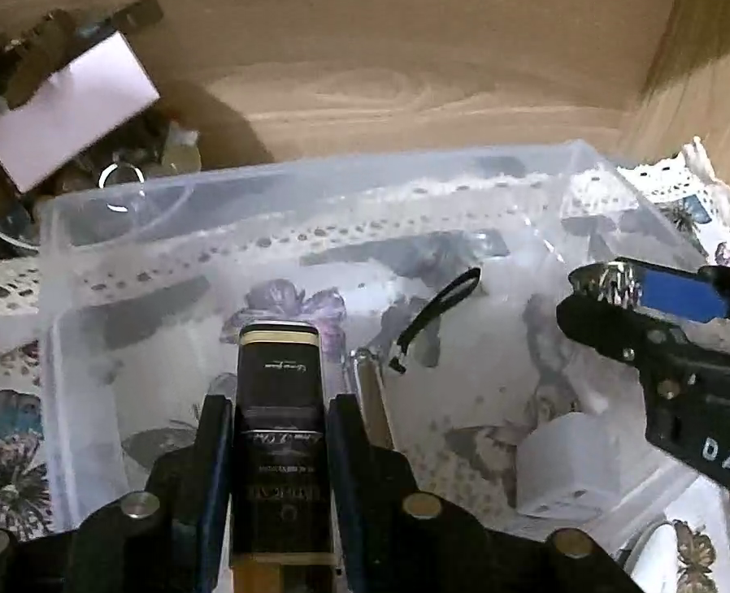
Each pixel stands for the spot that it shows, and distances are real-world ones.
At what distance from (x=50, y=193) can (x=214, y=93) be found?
119 mm

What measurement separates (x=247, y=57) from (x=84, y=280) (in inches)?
6.19

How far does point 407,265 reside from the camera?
10.20 inches

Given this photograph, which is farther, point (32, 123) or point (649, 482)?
point (649, 482)

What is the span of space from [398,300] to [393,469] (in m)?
0.154

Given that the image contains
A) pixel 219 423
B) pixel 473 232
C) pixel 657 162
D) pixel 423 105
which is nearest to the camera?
pixel 219 423

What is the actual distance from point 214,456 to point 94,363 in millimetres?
122

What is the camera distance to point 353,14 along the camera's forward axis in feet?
0.843

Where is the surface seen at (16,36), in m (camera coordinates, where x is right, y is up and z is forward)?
(-0.169, 0.133, 0.179)

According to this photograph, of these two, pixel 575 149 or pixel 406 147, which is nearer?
pixel 575 149

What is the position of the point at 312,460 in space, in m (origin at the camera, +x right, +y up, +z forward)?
(-0.011, -0.037, 0.109)

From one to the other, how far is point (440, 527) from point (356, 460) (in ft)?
0.082

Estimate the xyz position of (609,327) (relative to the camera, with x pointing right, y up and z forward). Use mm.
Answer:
(90, -12, 168)

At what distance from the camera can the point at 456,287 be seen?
249mm

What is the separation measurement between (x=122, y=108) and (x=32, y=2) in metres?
0.094

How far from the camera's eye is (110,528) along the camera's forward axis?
65mm

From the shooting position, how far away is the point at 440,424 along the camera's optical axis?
20.0 centimetres

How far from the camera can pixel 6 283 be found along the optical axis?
162 mm

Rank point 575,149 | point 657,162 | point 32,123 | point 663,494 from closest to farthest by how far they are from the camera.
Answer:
1. point 32,123
2. point 663,494
3. point 575,149
4. point 657,162

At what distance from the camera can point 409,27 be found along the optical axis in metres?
0.277

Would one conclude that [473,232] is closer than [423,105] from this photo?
Yes

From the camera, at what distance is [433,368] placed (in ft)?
0.717

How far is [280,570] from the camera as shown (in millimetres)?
90
